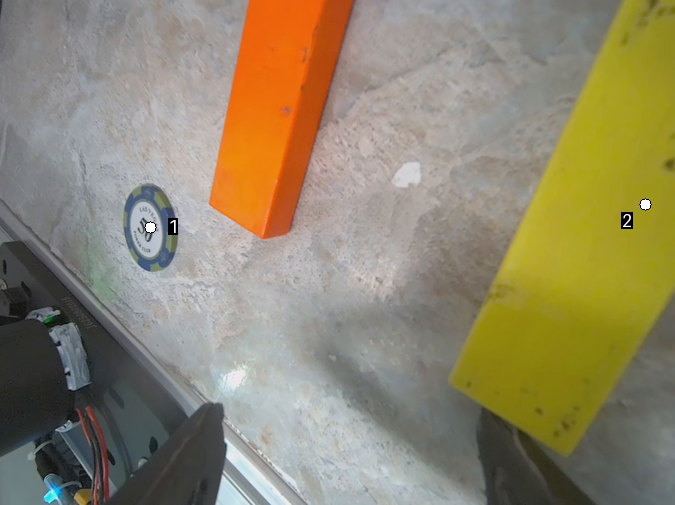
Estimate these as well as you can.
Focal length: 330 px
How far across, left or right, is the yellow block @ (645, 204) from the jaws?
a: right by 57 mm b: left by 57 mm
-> a: right by 57 mm
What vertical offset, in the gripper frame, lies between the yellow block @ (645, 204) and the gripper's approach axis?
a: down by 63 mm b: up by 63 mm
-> b: up by 63 mm
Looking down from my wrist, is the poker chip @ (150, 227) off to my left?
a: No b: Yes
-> b: Yes
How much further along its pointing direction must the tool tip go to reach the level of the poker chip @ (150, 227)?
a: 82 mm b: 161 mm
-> a: 82 mm
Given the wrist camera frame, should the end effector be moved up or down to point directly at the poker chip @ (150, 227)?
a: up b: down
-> a: up
